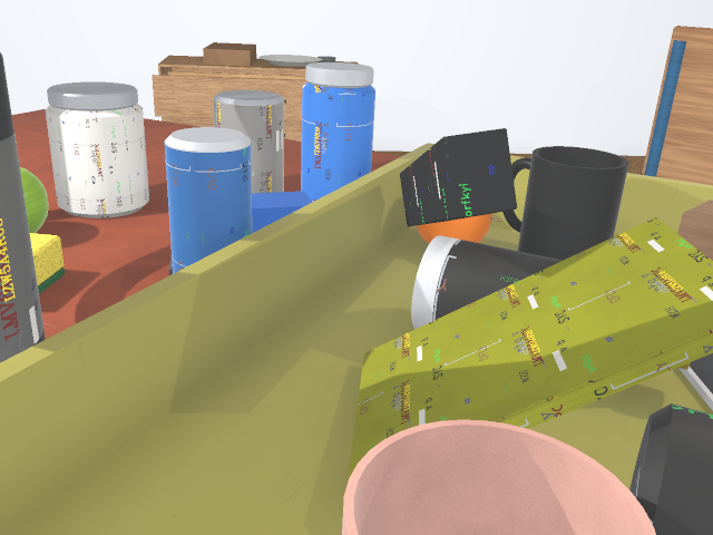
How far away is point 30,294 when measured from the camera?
35.6 cm

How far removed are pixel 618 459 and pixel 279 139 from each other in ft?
1.587

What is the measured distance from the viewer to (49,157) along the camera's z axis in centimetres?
86.4

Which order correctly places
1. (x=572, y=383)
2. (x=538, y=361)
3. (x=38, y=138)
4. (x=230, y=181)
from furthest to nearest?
(x=38, y=138) > (x=230, y=181) > (x=538, y=361) > (x=572, y=383)

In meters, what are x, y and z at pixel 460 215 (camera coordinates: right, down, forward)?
(0.058, -0.029, 0.380)

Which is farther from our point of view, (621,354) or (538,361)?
(538,361)

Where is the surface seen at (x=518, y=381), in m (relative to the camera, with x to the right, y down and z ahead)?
(0.074, 0.052, 0.309)

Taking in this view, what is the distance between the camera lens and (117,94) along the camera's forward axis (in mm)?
633

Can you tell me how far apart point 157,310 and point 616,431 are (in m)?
0.258

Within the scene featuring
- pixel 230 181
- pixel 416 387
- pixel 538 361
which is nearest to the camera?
pixel 538 361

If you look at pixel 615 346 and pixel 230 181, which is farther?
pixel 230 181

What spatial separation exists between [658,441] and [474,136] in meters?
0.198

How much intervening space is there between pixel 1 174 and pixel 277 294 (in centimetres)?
18.9

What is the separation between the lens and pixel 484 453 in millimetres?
244

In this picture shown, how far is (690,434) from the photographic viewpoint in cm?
23.8

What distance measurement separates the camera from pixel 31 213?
0.577 m

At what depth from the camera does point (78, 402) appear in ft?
1.018

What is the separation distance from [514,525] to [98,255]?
44.4 centimetres

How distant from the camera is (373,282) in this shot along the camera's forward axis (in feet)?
1.800

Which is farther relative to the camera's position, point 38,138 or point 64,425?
point 38,138

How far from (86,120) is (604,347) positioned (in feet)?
1.678

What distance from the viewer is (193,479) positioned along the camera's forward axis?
327 millimetres

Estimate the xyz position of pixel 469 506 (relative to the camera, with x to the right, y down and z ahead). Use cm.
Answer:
(4.2, 8.9, 25.4)
